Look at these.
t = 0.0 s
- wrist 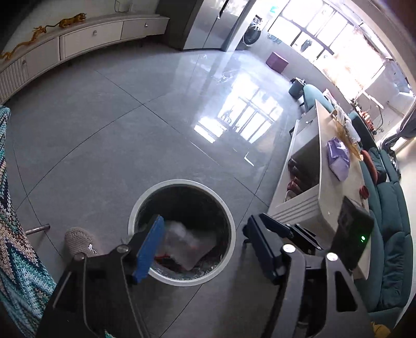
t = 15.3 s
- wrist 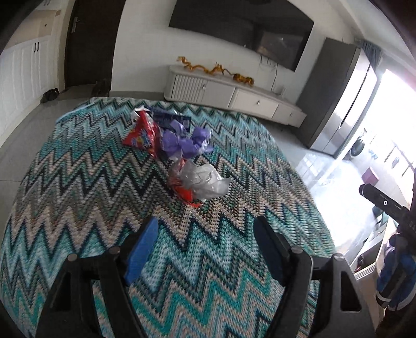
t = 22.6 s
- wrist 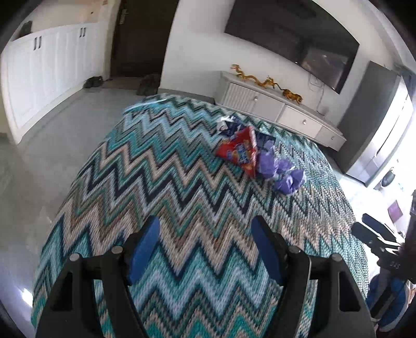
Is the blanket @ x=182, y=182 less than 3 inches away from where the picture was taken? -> no
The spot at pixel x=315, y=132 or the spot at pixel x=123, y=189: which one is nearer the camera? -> spot at pixel x=123, y=189
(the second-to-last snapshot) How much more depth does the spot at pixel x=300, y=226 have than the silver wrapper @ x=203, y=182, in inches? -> 1.9
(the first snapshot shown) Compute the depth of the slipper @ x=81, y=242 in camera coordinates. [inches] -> 14.0
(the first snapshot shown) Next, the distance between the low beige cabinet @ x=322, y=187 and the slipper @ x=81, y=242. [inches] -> 29.2
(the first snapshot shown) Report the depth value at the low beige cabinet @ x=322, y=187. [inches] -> 14.1
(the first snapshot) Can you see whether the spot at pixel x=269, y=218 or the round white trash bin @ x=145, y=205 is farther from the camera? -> round white trash bin @ x=145, y=205
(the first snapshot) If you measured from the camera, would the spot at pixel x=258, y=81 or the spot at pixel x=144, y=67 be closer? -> spot at pixel x=144, y=67
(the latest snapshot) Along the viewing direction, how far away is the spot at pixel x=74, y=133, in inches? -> 35.0
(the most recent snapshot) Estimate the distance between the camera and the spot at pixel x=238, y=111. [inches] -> 54.5
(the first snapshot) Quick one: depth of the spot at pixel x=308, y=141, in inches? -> 28.6
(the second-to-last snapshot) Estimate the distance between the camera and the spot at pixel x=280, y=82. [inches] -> 65.4
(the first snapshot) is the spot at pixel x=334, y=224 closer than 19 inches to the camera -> yes
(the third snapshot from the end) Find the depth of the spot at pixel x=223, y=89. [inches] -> 47.7
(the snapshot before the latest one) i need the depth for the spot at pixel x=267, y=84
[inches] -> 65.4
